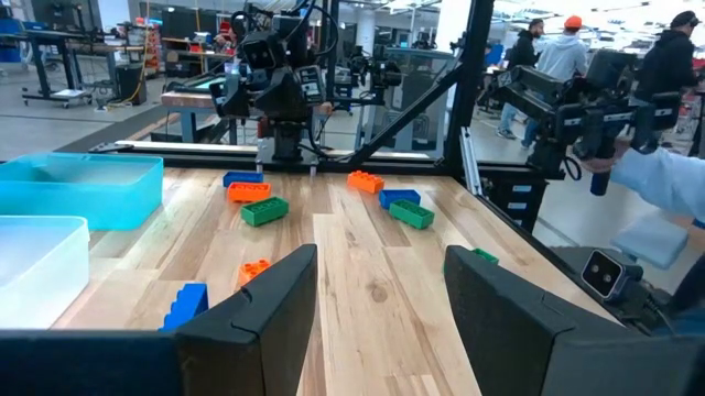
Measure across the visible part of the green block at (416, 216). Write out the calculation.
Actual size ≈ 6.9 cm
Edge pixels: (391, 204), (431, 223)
Size in pixels = √((431 − 391)² + (223 − 204)²) = 44 px
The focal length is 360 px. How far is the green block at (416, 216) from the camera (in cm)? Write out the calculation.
Depth = focal length × actual size ÷ size in pixels = 360 × 6.9 ÷ 44 = 56.5 cm
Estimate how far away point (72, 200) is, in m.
0.440
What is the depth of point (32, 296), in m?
0.278
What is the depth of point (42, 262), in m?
0.282
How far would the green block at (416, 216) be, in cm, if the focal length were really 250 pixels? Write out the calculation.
Depth = focal length × actual size ÷ size in pixels = 250 × 6.9 ÷ 44 = 39.2 cm
